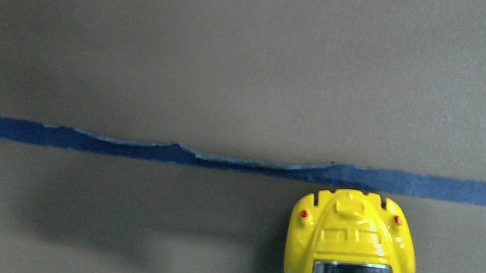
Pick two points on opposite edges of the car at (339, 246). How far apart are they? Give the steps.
Physical size ≈ 4.5 cm
Opposite edges: (285, 246), (413, 246)
Apparent size = 413 - 285 = 128 px
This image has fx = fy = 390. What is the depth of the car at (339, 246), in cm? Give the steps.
Distance from the camera = focal length * physical size / apparent size = 390 * 4.5 / 128 = 13.7 cm
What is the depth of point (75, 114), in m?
0.165
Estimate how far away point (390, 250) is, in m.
0.134
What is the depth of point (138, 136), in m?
0.164
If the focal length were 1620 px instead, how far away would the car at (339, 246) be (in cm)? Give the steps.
Distance from the camera = focal length * physical size / apparent size = 1620 * 4.5 / 128 = 57.0 cm
